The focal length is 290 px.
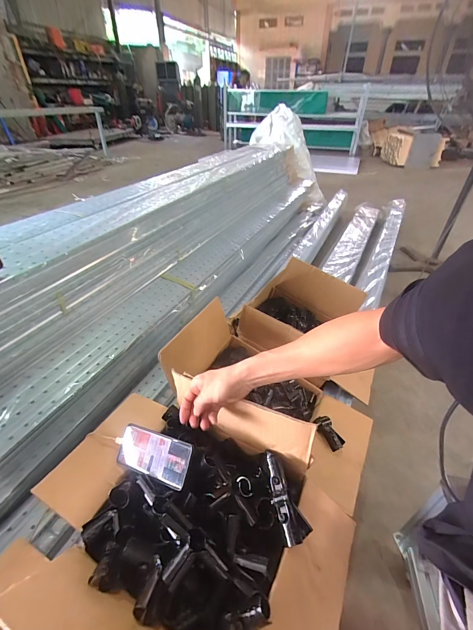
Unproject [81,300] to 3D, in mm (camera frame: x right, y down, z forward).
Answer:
(-477, -44, 902)

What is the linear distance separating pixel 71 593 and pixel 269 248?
1630 millimetres

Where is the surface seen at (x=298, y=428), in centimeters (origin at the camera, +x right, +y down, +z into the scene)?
(10.7, 19.8, 51.0)

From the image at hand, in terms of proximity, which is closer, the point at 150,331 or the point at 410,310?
the point at 410,310

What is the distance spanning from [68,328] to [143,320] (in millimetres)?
220

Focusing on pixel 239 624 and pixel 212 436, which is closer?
pixel 239 624

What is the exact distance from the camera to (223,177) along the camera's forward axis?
154.4 centimetres

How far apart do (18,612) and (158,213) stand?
3.511 ft

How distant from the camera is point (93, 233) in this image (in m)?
0.93

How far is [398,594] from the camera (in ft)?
2.11

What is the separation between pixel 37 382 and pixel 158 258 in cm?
61.3

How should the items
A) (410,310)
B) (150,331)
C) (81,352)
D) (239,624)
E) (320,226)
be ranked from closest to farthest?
(410,310) → (239,624) → (81,352) → (150,331) → (320,226)

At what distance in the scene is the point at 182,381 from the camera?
60.0cm

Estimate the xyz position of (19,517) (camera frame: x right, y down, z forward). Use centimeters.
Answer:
(-49.9, 46.6, 67.3)

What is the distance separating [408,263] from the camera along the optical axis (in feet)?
5.82

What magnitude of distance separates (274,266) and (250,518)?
134.5 cm

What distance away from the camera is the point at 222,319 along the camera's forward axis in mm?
808

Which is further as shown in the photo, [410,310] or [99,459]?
[99,459]

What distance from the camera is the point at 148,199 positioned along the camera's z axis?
3.990ft

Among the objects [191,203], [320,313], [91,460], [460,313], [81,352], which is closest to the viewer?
[460,313]

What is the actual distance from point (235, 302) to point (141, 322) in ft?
1.68

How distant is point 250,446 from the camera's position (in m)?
0.60

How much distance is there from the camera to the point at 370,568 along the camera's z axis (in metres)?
0.68
